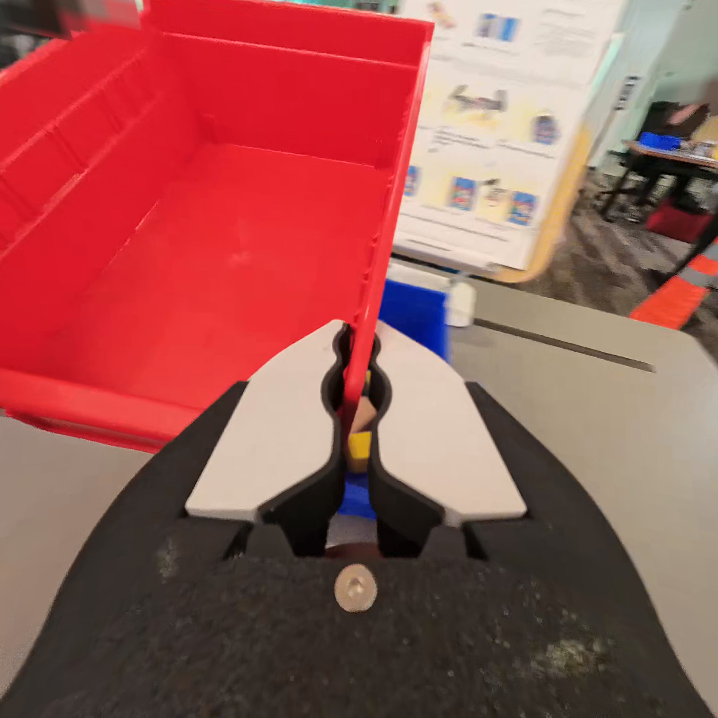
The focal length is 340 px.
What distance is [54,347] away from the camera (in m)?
0.210

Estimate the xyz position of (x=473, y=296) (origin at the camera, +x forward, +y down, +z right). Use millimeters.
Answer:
(674, -125, 227)

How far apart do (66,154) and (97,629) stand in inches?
10.38

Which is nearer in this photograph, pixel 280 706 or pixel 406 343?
pixel 280 706

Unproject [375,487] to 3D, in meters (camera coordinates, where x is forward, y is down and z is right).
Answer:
(0.074, 0.027, 0.004)

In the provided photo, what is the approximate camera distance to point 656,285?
251.4cm

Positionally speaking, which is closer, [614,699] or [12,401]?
[614,699]

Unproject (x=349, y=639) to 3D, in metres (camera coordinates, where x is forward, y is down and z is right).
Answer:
(0.045, 0.036, -0.001)

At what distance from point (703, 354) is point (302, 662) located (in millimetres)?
882

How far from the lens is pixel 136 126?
24.5cm

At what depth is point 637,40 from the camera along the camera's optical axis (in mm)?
4403

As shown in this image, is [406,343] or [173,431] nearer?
[406,343]

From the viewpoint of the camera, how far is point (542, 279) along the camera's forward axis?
234.0cm

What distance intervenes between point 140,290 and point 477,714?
26.8 cm

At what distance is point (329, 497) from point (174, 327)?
19.4 cm

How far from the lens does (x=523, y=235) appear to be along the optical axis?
489 millimetres

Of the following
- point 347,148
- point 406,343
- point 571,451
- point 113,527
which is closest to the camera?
point 113,527

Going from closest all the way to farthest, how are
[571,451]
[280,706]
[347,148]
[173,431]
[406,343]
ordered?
[280,706] < [406,343] < [173,431] < [347,148] < [571,451]

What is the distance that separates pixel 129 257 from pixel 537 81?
1.803ft

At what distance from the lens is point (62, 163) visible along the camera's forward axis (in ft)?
0.665

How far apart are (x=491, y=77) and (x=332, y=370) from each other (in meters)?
0.569

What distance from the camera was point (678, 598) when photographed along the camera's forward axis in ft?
1.049

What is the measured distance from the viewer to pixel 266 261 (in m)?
0.251
